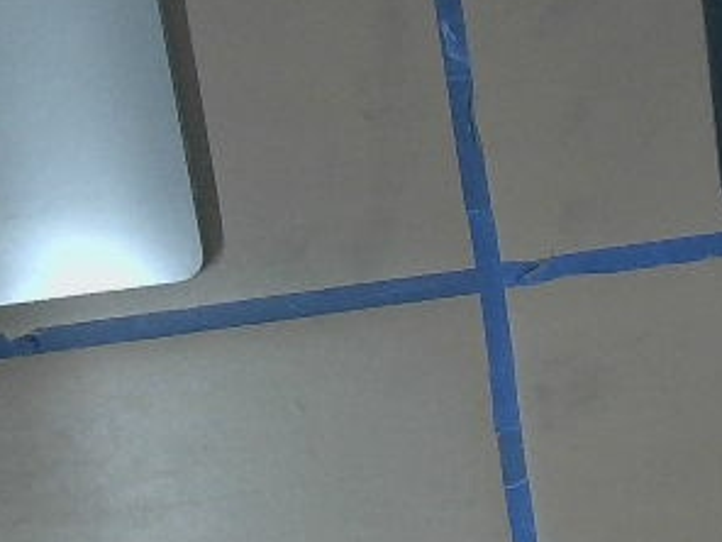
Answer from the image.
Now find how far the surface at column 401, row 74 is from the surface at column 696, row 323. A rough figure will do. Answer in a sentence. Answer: The distance from the surface at column 696, row 323 to the surface at column 401, row 74 is 149 millimetres.
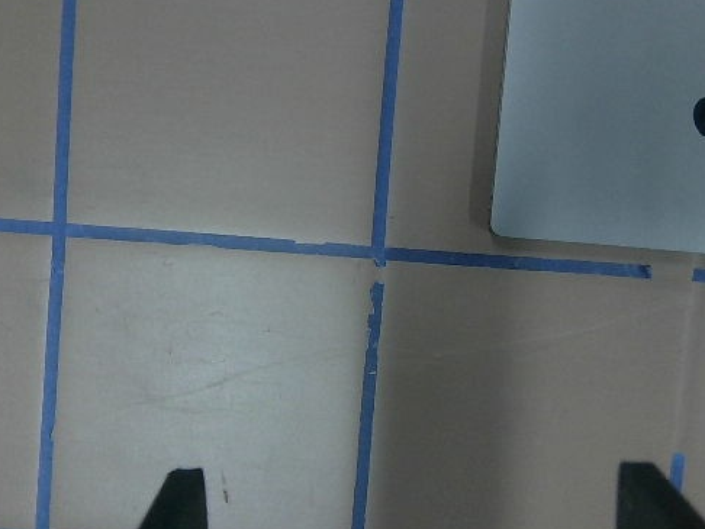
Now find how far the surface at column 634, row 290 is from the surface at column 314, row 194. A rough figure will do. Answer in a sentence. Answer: The distance from the surface at column 314, row 194 to the surface at column 634, row 290 is 251 millimetres.
